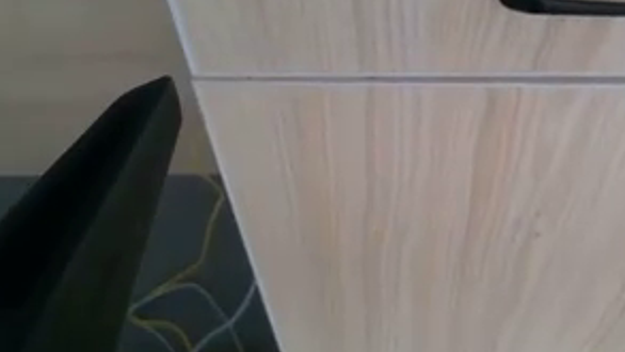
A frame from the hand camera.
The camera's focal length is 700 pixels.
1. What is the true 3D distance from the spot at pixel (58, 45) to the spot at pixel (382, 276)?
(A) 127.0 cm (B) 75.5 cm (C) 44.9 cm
B
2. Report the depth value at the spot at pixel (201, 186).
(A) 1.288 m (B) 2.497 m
A
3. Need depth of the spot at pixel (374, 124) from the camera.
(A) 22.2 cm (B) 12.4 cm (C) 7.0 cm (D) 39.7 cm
D
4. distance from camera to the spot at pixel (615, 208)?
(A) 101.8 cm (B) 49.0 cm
B
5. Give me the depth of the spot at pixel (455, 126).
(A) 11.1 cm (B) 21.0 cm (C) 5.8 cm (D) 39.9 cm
D
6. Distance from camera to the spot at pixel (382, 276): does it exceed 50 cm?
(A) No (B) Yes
B
